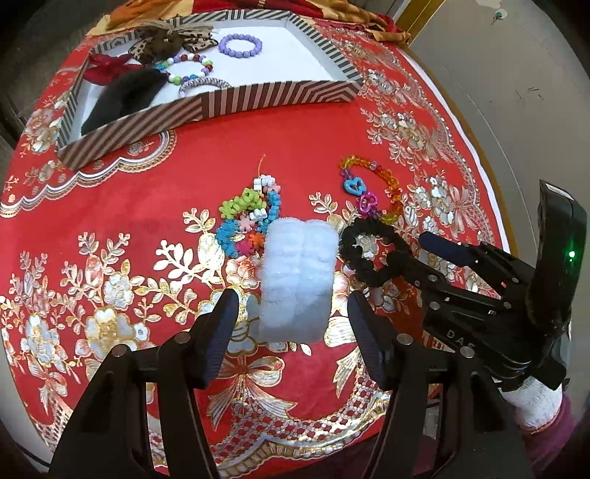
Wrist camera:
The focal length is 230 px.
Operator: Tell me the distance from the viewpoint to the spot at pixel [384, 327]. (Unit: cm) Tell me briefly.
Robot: Maybe 8.3 centimetres.
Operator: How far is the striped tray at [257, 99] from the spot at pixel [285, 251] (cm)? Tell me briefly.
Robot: Roughly 15.0 centimetres.
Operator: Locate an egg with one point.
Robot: I can't answer that: there isn't an egg in the photo.
